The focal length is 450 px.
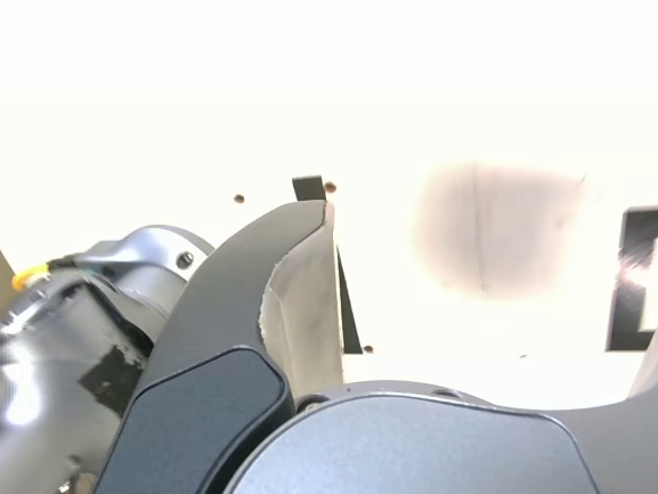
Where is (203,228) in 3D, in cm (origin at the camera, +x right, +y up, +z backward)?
(-9.0, 1.3, -32.1)

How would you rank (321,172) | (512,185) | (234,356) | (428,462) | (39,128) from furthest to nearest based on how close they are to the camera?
(39,128) > (321,172) > (512,185) > (234,356) > (428,462)

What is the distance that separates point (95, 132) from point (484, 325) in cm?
29.8

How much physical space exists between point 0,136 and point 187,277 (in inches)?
6.73

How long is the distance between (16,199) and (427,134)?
1.042 ft

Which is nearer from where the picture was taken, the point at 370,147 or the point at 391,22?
the point at 391,22

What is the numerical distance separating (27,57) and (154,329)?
0.631 ft

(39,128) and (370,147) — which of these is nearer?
(370,147)

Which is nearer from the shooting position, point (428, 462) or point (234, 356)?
point (428, 462)

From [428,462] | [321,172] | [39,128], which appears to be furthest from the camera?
[39,128]

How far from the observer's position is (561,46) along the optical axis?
0.216m

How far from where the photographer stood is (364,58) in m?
0.239

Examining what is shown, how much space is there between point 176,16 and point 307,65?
0.262 feet

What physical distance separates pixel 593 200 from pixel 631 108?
5.1 centimetres

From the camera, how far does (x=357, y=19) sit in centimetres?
23.0

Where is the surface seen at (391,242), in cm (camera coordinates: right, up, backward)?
(4.1, 0.3, -29.3)

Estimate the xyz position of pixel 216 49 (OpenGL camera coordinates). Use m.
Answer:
(-0.065, 0.113, -0.254)

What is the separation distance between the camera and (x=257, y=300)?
83 mm

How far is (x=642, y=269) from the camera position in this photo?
26.4 cm

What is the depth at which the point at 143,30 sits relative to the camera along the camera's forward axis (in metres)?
0.258

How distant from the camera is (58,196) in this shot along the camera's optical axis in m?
0.336

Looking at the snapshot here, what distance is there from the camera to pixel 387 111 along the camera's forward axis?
0.251 metres

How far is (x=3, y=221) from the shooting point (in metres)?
0.364
